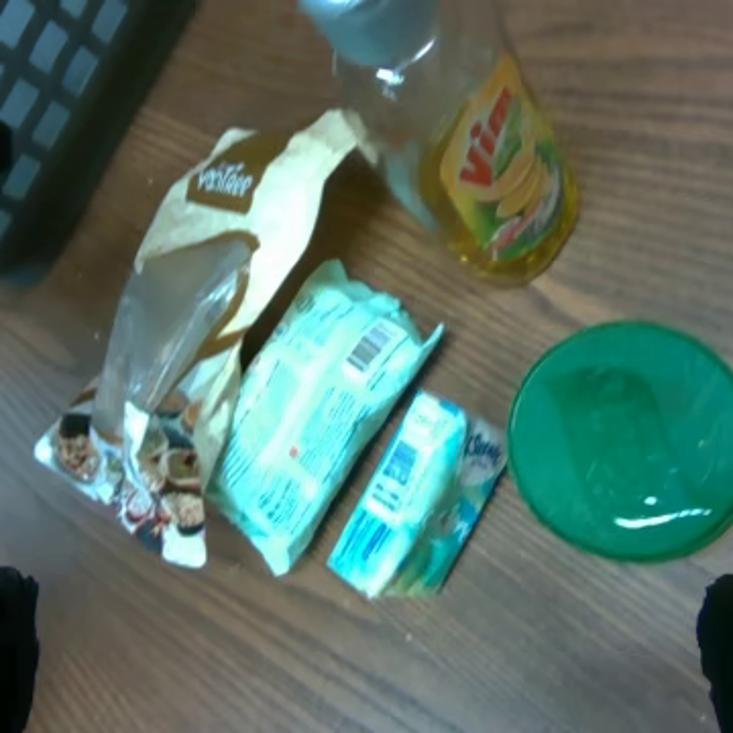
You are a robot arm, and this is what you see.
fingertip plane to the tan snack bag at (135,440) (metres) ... 0.165
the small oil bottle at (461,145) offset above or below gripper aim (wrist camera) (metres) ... up by 0.048
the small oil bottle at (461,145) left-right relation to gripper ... right
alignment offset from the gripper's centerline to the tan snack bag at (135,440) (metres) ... left by 0.105; down by 0.073
